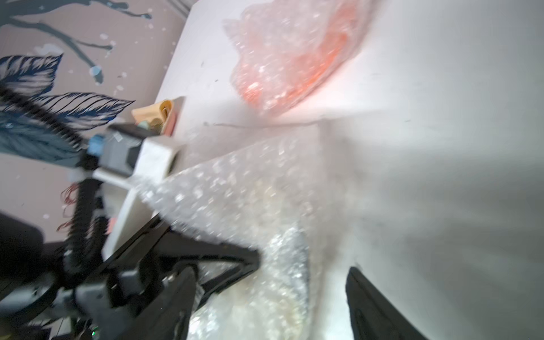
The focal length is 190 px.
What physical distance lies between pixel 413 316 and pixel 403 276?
0.02 m

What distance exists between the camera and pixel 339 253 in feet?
0.47

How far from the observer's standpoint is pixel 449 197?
11.3 cm

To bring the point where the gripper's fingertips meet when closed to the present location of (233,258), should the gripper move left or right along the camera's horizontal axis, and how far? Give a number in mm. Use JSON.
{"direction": "left", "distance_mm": 28}

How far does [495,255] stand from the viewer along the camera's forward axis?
0.10m

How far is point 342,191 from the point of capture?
0.501 ft

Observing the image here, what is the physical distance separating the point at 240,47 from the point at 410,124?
0.579 ft

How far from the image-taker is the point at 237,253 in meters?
0.14

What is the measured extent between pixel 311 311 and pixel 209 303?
0.08m

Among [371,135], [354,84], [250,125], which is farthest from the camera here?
[250,125]

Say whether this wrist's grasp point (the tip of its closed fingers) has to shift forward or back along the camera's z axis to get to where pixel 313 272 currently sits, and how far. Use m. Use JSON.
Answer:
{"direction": "forward", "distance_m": 0.055}

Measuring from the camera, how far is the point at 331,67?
17.6 centimetres

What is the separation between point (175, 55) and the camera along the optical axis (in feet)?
1.85

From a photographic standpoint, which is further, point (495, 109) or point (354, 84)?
point (354, 84)

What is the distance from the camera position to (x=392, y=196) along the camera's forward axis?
13.1cm

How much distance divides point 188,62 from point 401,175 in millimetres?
521

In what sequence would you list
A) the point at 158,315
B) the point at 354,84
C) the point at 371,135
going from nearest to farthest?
1. the point at 158,315
2. the point at 371,135
3. the point at 354,84

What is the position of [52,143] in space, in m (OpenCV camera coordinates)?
(-0.554, -0.059, 0.485)

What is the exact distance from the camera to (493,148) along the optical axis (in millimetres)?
107

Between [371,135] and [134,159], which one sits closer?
[134,159]

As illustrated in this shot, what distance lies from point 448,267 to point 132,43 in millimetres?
783

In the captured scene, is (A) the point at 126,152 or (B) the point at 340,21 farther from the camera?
(B) the point at 340,21

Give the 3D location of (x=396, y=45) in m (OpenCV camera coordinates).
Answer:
(0.104, -0.094, 0.156)

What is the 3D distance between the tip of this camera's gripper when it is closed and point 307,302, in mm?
73

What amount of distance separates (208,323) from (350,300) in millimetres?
119

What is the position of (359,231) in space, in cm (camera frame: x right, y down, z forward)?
(6.5, 4.3, 13.9)

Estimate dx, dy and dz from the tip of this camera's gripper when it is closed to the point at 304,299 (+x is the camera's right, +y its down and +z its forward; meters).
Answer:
(0.026, 0.042, 0.050)
